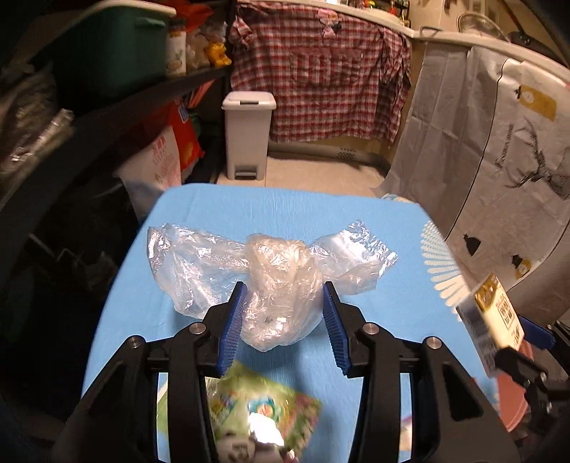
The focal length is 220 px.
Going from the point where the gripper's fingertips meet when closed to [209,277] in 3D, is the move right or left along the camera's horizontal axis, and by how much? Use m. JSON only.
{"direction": "left", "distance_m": 0.047}

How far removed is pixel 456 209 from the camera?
1.717 feet

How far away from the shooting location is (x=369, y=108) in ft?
2.790

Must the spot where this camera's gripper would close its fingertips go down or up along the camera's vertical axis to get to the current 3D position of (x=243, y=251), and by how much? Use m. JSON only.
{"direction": "up", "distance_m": 0.023}

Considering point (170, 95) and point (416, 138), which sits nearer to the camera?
point (170, 95)

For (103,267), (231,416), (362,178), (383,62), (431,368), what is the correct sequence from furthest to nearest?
(362,178) > (383,62) > (103,267) > (231,416) > (431,368)

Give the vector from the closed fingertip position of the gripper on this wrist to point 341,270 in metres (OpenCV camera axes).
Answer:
(0.036, -0.010, 0.007)

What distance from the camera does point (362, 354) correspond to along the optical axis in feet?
0.210

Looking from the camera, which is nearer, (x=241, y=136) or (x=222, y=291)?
(x=222, y=291)

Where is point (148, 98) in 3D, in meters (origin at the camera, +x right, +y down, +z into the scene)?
(-0.210, -0.204, 0.241)

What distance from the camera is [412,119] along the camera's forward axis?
76.0 cm

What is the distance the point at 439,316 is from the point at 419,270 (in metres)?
0.072

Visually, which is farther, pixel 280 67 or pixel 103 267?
pixel 280 67

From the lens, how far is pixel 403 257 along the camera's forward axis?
0.891 feet

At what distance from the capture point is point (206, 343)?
2.74 inches

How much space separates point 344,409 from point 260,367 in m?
0.084

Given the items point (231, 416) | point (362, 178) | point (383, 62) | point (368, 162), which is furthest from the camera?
point (368, 162)

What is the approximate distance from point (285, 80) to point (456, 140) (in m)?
0.712

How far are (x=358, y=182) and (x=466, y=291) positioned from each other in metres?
0.872

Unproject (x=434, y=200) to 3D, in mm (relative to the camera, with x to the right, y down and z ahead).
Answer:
(532, -113, 648)

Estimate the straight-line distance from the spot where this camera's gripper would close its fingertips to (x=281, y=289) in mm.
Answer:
16

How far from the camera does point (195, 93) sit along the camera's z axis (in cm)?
52.4

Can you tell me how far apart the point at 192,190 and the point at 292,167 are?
2.565 feet

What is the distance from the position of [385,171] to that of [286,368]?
120.1cm

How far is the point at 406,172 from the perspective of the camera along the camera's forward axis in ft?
2.720

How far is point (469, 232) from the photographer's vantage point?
46.4 centimetres

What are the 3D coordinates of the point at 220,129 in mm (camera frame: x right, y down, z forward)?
(-302, -478, 909)
